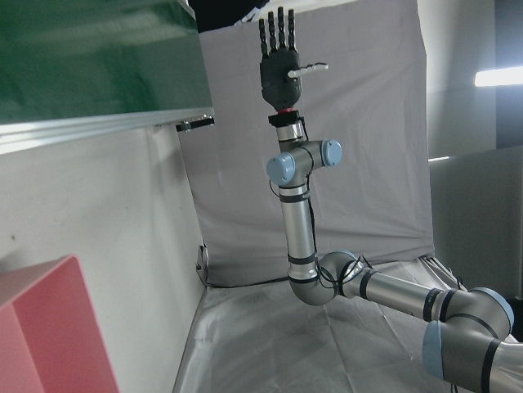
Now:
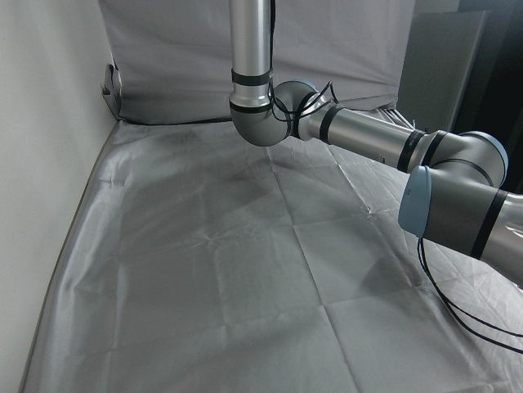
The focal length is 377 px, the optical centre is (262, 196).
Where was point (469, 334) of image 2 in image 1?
out of view
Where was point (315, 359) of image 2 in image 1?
out of view
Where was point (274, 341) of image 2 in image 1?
out of view
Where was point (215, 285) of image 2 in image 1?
out of view
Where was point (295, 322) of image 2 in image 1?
out of view
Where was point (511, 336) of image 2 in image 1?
out of view
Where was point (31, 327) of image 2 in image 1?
out of view
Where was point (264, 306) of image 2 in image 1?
out of view
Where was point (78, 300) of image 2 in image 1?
out of view
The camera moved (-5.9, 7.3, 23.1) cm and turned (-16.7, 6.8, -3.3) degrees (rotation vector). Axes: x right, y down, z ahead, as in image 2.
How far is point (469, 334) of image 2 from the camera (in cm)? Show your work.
In image 1: out of view, so can't triangulate
Depth ≈ 57.4 cm
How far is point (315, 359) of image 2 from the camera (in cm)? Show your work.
In image 1: out of view, so can't triangulate
Depth ≈ 54.6 cm
